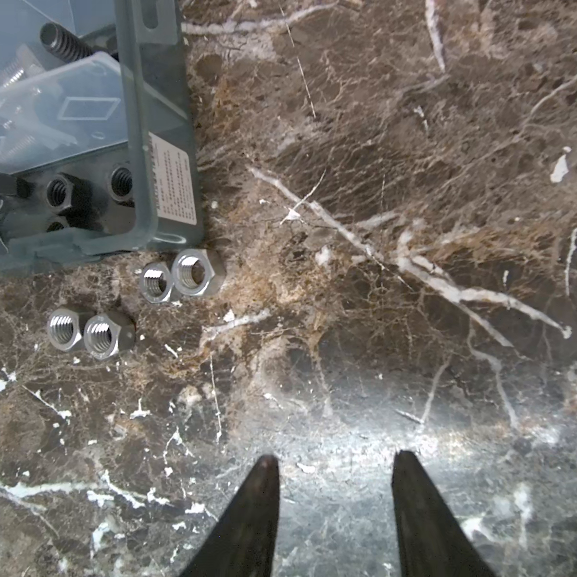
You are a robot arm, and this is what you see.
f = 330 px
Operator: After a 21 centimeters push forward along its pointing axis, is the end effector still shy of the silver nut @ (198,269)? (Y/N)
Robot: N
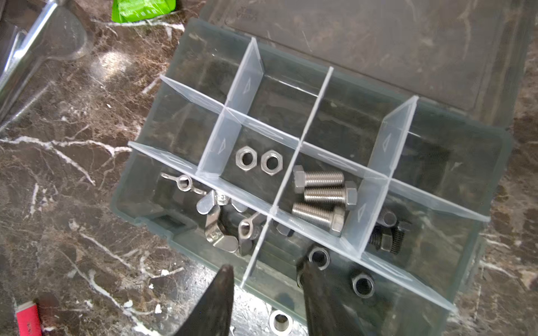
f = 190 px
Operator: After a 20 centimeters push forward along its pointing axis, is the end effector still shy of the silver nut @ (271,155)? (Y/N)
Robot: N
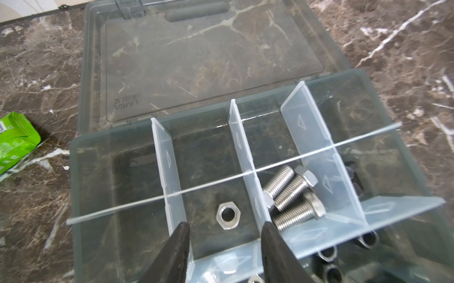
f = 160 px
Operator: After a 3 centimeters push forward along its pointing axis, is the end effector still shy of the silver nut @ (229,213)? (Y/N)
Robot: Y
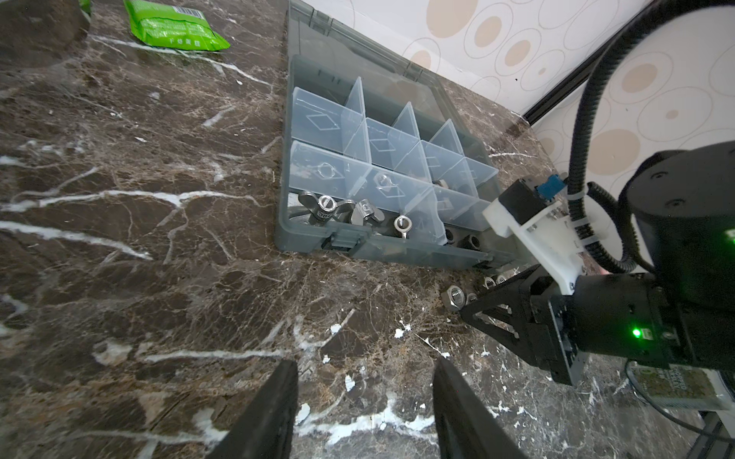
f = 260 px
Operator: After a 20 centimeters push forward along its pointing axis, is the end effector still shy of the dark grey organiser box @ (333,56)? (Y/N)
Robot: Y
